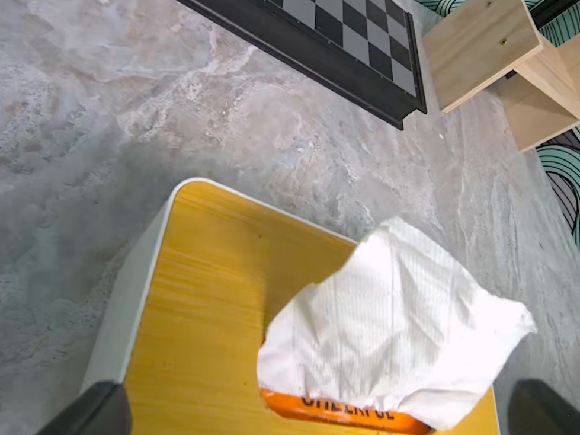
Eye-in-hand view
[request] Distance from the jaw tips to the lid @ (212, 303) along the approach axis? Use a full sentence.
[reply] Along the tool axis, the lid @ (212, 303) sits beyond the tool tip by 55 millimeters.
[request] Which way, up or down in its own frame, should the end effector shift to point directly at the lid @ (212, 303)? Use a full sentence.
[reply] In the tool frame, pointing straight at the lid @ (212, 303) requires the gripper to move down.
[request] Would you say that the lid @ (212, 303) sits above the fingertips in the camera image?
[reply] Yes.
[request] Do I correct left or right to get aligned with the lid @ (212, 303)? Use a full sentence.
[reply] To reach the lid @ (212, 303), the hand has to go left.
